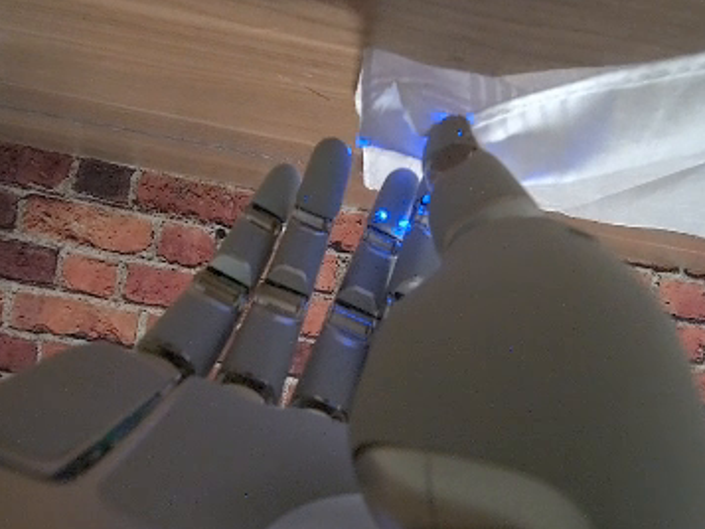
range delta the point at [265, 38] minus the point at [553, 4]:
0.062 m
